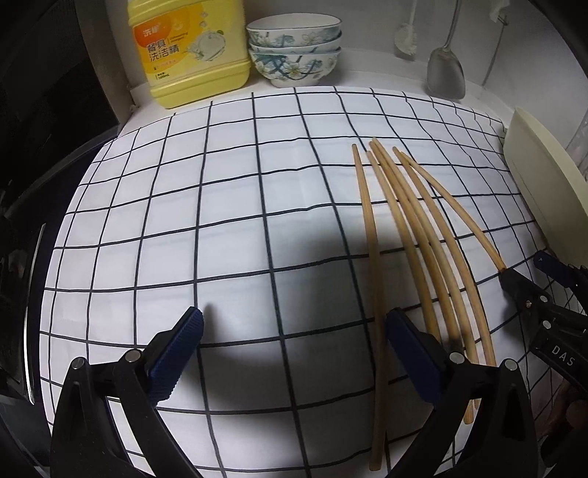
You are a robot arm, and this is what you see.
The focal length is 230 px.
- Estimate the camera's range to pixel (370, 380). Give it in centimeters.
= 9.9
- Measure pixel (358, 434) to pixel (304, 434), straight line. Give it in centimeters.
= 2.9
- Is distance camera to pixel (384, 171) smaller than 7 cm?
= no
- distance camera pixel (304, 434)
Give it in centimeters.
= 8.6
